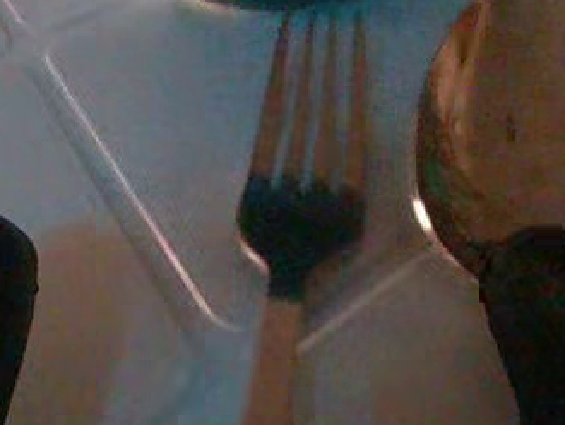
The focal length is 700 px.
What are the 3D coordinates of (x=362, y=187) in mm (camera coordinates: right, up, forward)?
(14, 4, 124)

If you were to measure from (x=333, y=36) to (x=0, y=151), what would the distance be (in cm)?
7.4

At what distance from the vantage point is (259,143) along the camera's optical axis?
0.437 ft

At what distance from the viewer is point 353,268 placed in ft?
0.387

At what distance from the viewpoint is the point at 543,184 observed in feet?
0.373

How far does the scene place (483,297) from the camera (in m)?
0.096

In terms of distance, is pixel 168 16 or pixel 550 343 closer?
pixel 550 343

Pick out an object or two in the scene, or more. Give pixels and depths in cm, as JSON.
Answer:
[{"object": "fork", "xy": [295, 225], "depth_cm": 12.0}, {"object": "spoon", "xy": [526, 129], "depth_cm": 11.6}]

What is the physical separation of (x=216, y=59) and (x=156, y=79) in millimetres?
14

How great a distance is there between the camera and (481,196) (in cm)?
11.1

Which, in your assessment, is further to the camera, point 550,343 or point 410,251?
point 410,251

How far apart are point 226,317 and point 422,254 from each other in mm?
35

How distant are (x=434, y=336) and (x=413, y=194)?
0.098ft

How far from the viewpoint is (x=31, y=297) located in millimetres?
91

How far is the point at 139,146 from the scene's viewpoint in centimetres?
13.4

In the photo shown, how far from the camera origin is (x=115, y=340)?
10.9cm

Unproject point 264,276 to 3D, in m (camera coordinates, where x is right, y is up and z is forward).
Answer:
(-0.003, -0.011, 0.116)

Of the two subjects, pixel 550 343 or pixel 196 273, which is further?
pixel 196 273
